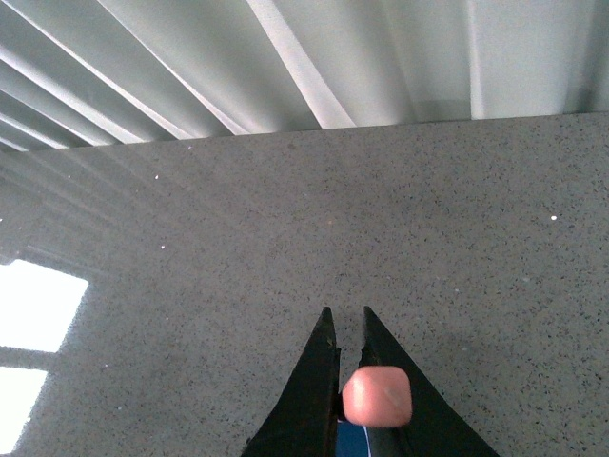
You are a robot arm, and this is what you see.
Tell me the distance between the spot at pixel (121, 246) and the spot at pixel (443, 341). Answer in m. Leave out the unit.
0.532
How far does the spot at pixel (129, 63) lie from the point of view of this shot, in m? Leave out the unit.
0.482
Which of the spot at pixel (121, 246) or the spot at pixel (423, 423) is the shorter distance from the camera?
spot at pixel (423, 423)
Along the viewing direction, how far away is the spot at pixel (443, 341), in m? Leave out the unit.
0.342
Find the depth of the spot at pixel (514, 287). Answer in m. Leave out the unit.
0.333
